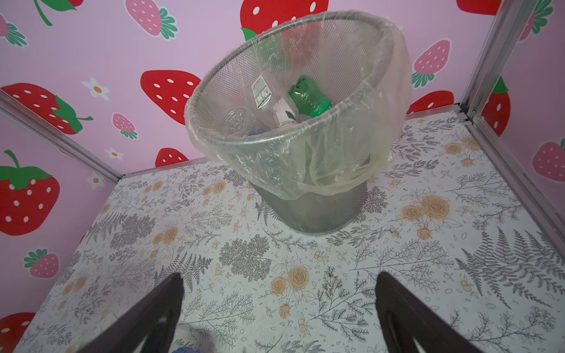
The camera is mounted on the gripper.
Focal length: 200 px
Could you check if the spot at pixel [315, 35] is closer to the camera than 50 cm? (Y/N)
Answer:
Y.
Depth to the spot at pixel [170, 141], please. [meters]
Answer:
0.678 m.
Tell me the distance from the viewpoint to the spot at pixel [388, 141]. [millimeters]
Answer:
197 mm.
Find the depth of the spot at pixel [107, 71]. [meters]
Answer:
0.504 m.
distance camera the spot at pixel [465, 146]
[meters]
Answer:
0.412 m.
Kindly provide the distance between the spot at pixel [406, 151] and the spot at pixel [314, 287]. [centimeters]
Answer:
34.2 cm.
